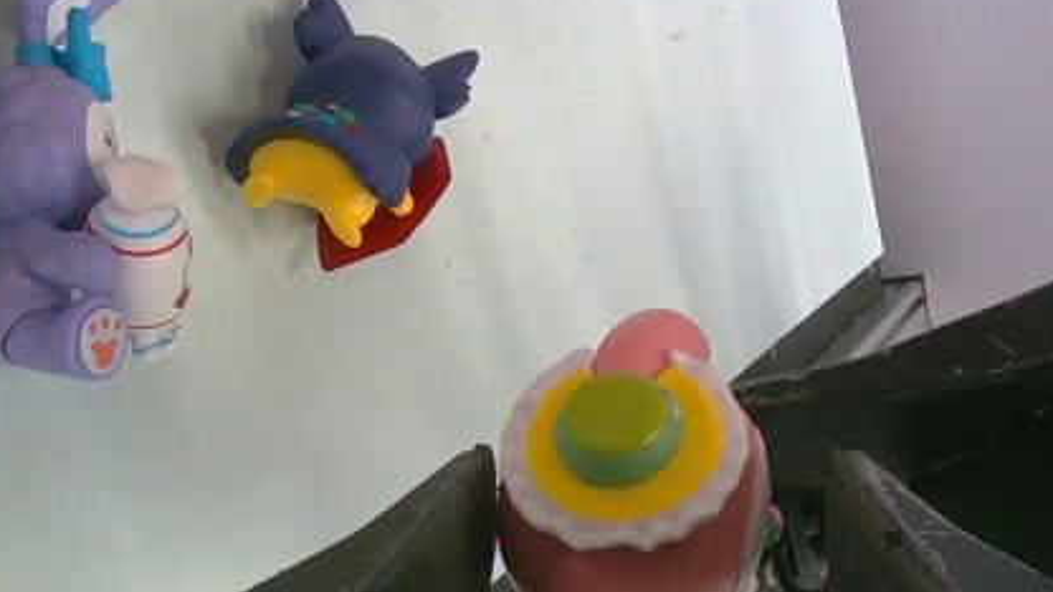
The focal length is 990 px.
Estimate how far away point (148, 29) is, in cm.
22.5
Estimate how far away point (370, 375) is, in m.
0.28
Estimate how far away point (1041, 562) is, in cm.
19.1
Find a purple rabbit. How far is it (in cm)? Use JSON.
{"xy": [26, 160], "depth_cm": 17.0}
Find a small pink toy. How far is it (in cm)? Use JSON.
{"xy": [634, 456], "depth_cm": 12.6}
